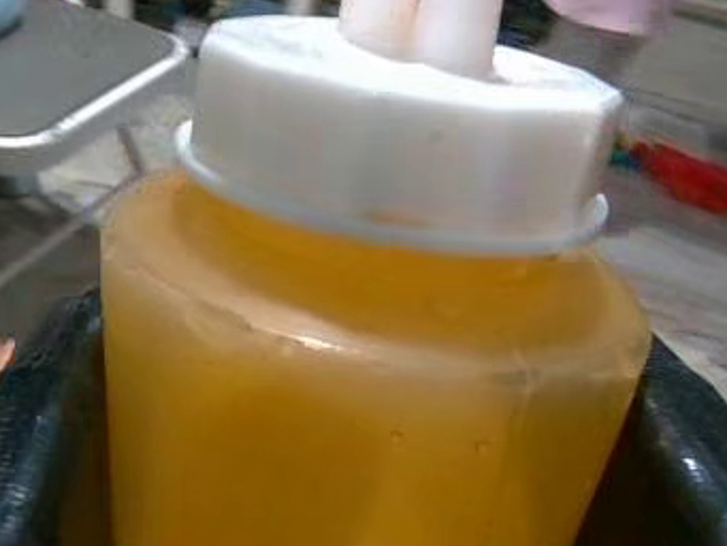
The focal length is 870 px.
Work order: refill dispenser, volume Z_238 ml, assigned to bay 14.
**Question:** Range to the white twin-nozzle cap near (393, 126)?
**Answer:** around 0.058 m

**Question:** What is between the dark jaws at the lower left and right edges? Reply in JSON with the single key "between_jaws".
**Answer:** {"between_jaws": "bottle of orange-yellow liquid"}

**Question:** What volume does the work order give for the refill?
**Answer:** The work order gives a volume of Z_238 ml.

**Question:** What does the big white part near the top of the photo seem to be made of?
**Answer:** It seems to be made of plastic.

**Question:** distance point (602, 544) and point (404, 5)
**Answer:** around 0.049 m

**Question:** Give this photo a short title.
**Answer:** Bottle of amber liquid

